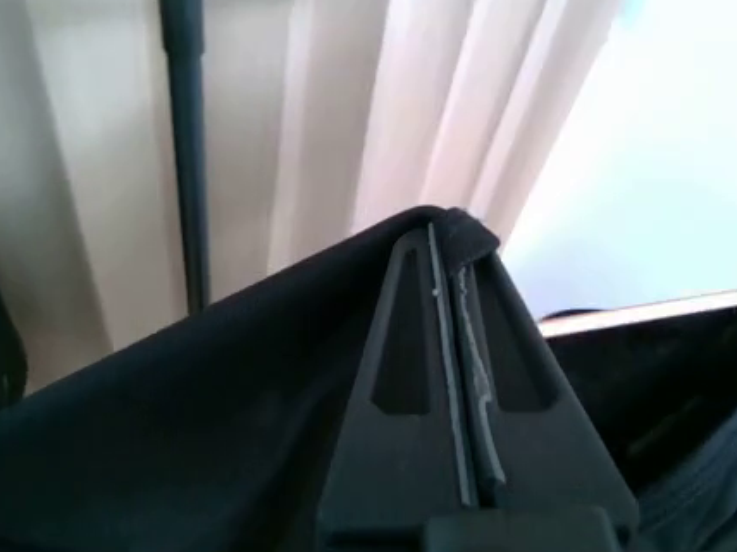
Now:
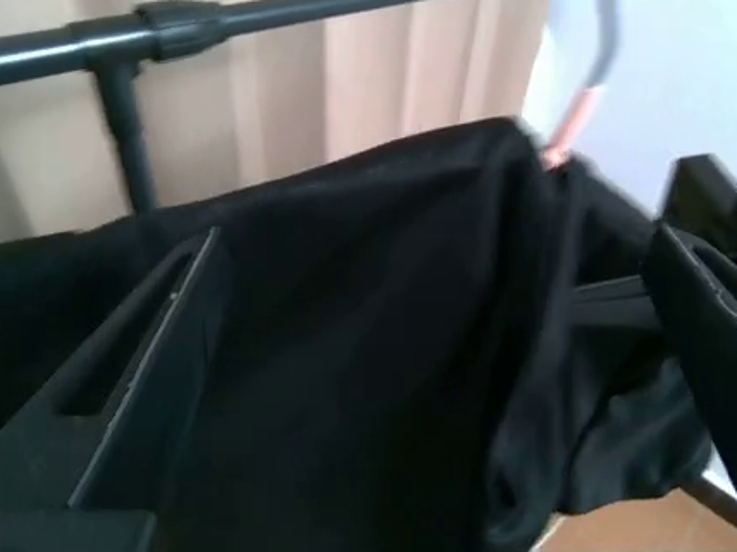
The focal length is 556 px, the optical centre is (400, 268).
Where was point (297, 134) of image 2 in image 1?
[344, 89]
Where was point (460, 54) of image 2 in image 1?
[523, 30]
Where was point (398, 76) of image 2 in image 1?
[456, 44]
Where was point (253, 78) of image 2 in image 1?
[310, 22]
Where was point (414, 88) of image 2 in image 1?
[470, 59]
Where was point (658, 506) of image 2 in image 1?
hidden
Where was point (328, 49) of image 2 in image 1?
[390, 3]
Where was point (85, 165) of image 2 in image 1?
[124, 88]
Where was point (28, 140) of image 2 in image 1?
[69, 51]
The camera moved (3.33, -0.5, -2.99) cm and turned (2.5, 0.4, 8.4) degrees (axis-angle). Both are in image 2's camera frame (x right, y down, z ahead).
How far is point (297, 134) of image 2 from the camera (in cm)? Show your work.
Same point in image 1: (344, 89)
Lens distortion: small
Without the rotation = (344, 89) rotated by (-2.5, -0.4, -8.4) degrees = (317, 125)
Shift in x = 317 - 297 = 20 px
Pixels from centre = 317 - 400 = -83 px
Depth = (focal length * move right - pixels from centre * move ahead) / shift = (556 * 3.33 - (-83) * (-2.99)) / 20 = (1851.48 - 248.17) / 20 = 1603.31 / 20 = 80.2 cm
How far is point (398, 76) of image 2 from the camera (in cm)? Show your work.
Same point in image 1: (456, 44)
Lens distortion: small
Without the rotation = (456, 44) rotated by (-2.5, -0.4, -8.4) degrees = (420, 66)
Shift in x = 420 - 398 = 22 px
Pixels from centre = 420 - 400 = 20 px
Depth = (focal length * move right - pixels from centre * move ahead) / shift = (556 * 3.33 - 20 * (-2.99)) / 22 = (1851.48 - (-59.8)) / 22 = 1911.28 / 22 = 86.9 cm
